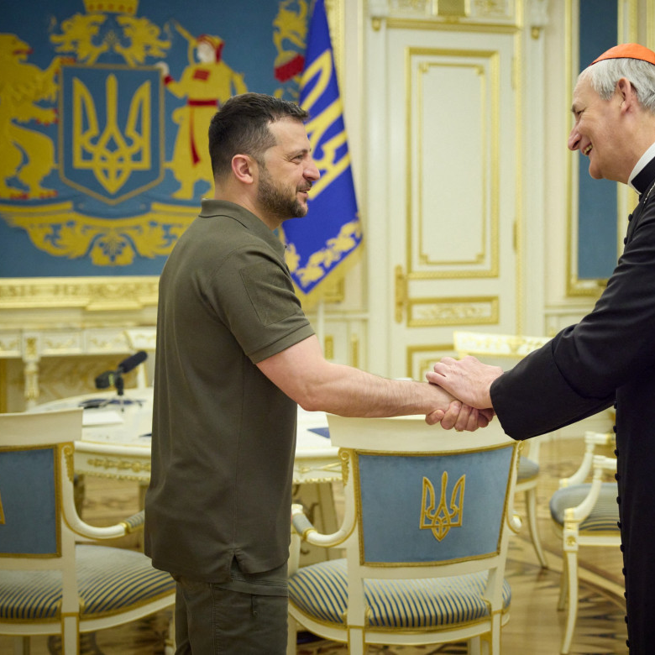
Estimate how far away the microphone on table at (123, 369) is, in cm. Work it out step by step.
Edge pixels: (96, 388), (147, 356)
Real size: about 24.0 cm
Size in the image = sqrt((147 - 96)^2 + (388 - 356)^2) = 60 px
Focal length: about 890 px
Depth = focal length * real size / size in the image = 890 * 24.0 / 60 = 356.0 cm
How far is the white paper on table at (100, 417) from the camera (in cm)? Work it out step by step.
Edge pixels: (82, 419), (122, 417)
Real size: about 15.0 cm
Size in the image = sqrt((122 - 82)^2 + (419 - 417)^2) = 40 px
Depth = focal length * real size / size in the image = 890 * 15.0 / 40 = 333.8 cm
